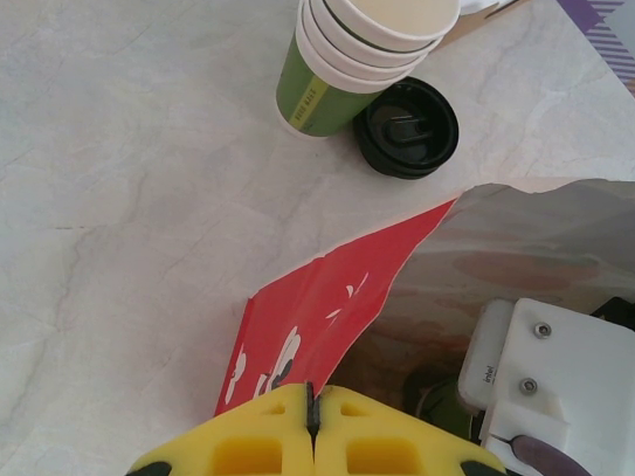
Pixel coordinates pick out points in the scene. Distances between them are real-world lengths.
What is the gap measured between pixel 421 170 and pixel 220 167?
166 millimetres

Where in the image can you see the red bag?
(329, 296)

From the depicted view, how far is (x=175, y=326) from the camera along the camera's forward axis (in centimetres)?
31.9

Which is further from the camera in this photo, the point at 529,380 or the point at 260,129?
the point at 260,129

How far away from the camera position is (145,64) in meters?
0.36

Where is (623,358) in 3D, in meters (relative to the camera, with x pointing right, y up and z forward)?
(0.093, -0.037, 0.139)

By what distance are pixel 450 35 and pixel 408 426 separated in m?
0.46

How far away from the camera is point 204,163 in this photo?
35.6cm

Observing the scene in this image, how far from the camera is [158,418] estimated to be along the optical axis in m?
0.30

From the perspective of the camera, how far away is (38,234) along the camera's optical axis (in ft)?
1.00

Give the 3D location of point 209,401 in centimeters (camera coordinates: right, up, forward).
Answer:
(-7.4, -11.3, 31.4)

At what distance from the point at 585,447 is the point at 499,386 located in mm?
27

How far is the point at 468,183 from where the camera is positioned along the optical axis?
1.440ft

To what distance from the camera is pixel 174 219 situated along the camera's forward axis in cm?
33.7

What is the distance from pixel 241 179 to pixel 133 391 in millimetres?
172

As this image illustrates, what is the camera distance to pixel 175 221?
33.7 cm

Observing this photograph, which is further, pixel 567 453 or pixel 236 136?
pixel 236 136

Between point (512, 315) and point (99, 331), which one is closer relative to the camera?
point (512, 315)
